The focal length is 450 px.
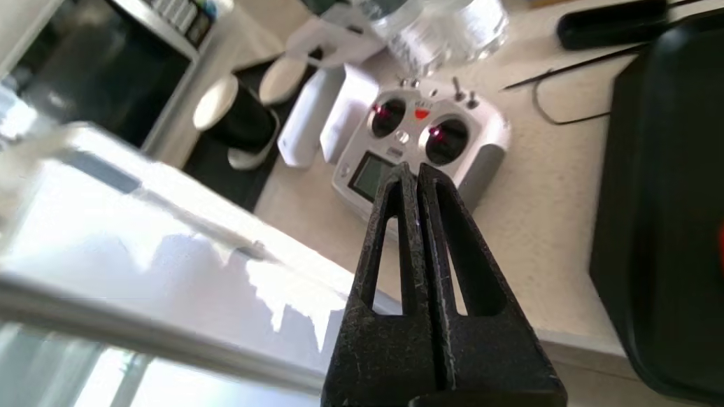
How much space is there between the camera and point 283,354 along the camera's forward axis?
25.7 centimetres

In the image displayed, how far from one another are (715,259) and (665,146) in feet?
0.30

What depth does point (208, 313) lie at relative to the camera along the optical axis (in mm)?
220

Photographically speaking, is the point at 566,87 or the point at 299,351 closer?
the point at 299,351

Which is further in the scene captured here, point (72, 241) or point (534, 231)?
point (534, 231)

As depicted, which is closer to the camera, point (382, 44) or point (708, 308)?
point (708, 308)

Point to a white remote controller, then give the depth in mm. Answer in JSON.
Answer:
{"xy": [458, 142], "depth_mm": 436}

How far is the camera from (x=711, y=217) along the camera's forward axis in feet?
1.01

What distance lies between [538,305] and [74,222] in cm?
33.1

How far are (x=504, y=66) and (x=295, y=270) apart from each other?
37.4cm

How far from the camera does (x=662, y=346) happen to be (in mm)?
297

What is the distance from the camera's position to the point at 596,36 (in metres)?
0.43

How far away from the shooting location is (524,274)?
39.1 centimetres

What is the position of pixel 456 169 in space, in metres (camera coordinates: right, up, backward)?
(0.089, 0.032, -0.424)

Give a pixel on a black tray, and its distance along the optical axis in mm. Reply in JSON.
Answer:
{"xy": [669, 232], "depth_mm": 321}

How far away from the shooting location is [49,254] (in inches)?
6.71

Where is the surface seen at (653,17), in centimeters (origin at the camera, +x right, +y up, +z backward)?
(26.5, 16.9, -39.7)

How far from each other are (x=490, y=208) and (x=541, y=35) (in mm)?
214

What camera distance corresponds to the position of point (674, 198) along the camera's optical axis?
0.32 meters
